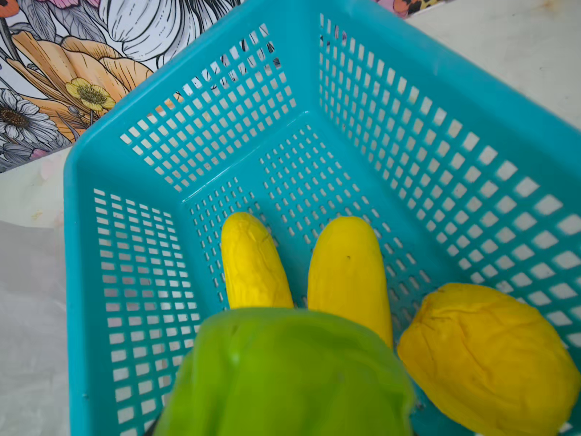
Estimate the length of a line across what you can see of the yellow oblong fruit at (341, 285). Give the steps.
Physical span ≈ 5.2 cm
Opposite edges: (308, 290), (385, 280)
Span in the image = √((385 - 308)² + (290 - 280)²) = 78 px
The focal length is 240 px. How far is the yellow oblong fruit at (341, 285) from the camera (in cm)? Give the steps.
Distance = focal length · physical span / span in the image = 240 · 5.2 / 78 = 16.0 cm
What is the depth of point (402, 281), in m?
0.19
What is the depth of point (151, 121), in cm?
23.4
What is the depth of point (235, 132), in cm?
26.6
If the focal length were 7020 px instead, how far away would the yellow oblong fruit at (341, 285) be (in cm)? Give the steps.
Distance = focal length · physical span / span in the image = 7020 · 5.2 / 78 = 468.0 cm
